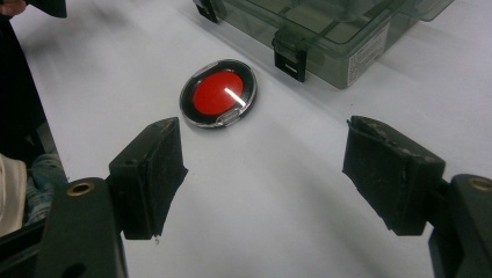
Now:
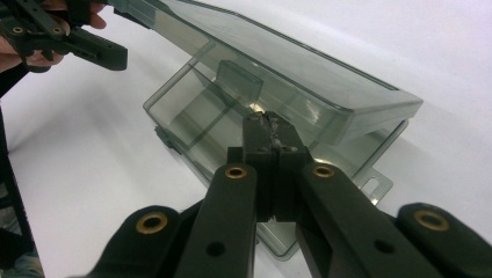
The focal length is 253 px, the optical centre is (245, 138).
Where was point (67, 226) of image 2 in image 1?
[84, 101]
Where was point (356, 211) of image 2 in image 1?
on the gripper
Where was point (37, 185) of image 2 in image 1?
[54, 74]
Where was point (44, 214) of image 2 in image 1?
[60, 95]
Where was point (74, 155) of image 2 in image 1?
[95, 45]
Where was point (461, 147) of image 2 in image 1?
out of view
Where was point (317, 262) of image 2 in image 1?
on the gripper
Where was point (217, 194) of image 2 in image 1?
on the gripper
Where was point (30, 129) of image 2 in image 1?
[49, 32]
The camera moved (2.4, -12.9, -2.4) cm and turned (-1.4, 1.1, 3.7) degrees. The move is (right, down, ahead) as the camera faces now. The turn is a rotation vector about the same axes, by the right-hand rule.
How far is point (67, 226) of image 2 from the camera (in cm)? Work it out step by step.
Same point in image 1: (84, 101)
Lens distortion: small
Corrected for the turn = (84, 101) rotated by (1.4, -1.1, -3.7) degrees = (74, 105)
Disparity in y = 105 - 226 = -121 px
Pixels from centre = 105 - 138 = -33 px
Depth = (focal length × move down - pixels from centre × move ahead) / disparity = (253 × (-12.9) - (-33) × (-2.4)) / (-121) = (-3263.7 - 79.2) / (-121) = -3342.9 / (-121) = 27.6 cm
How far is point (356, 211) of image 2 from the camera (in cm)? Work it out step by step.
Same point in image 1: it moves with the camera, so can't triangulate
Estimated depth ≈ 5.9 cm
